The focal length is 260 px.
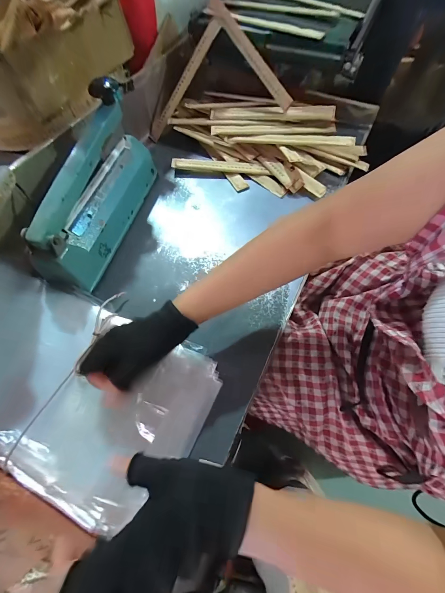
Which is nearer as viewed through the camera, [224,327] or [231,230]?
[224,327]

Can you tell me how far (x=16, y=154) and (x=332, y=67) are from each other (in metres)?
0.67

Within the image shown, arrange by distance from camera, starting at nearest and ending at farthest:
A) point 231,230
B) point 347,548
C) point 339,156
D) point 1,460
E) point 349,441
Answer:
point 347,548 → point 1,460 → point 349,441 → point 231,230 → point 339,156

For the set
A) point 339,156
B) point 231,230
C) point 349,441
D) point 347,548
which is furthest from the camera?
point 339,156

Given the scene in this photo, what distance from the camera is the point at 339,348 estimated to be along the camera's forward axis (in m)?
0.41

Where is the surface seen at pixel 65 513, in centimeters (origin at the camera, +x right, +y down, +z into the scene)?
(-17.7, 24.5, 29.5)

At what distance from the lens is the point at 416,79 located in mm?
847

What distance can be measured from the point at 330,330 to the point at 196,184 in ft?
1.30

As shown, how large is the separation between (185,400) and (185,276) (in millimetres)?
202

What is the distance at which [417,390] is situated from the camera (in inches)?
9.02

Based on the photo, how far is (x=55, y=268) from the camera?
0.39m

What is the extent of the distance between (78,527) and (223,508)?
0.19 meters

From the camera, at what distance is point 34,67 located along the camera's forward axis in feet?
1.51

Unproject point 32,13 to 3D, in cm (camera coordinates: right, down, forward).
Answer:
(-25.0, -37.4, 34.5)

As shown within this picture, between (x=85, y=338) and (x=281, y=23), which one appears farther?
(x=281, y=23)

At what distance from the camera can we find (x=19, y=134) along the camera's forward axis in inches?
19.39

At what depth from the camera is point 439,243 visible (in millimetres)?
215

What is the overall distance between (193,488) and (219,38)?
0.83 meters

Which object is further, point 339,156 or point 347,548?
point 339,156

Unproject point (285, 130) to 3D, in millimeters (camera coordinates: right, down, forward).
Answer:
(133, -348, 549)

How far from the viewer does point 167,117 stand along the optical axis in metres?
0.62

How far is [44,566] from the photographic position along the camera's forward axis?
0.23m

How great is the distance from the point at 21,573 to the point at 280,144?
2.272 ft
